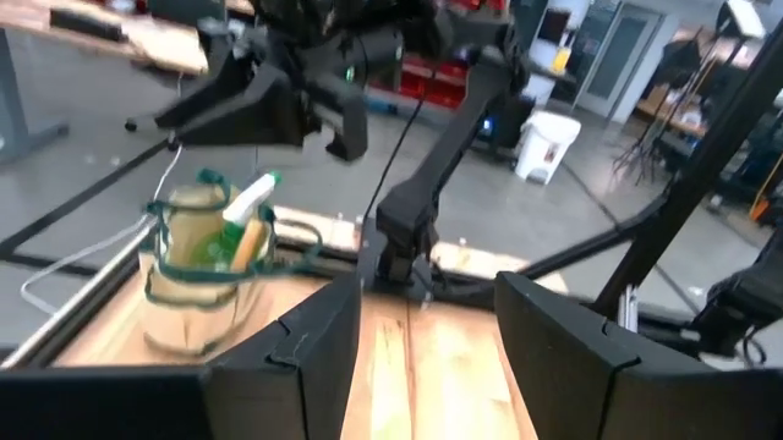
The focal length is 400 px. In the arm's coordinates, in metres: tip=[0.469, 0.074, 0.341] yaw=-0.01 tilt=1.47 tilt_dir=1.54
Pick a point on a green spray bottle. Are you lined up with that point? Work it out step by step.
Green spray bottle: at (233, 226)
Going straight down, the gripper lands: below the image
Gap right in the image ≈ -0.168 m
Gap up in the image ≈ 0.337 m
Image right, in the arm's axes = (cos(yaw), sin(yaw)) = (cos(-0.01), sin(-0.01)) = (1.000, -0.010)
Image up, in the arm's axes = (-sin(yaw), cos(yaw)) = (0.010, 1.000)
Move = gap right × image right + gap up × image up = -0.168 × (1.000, -0.010) + 0.337 × (0.010, 1.000) = (-0.165, 0.339) m
New position = tip + move = (0.469, 0.074) + (-0.165, 0.339) = (0.304, 0.413) m
Length of the move = √((-0.165)² + 0.339²) = 0.377 m
Lined up (within 0.02 m)? 0.377 ≥ 0.02, so no
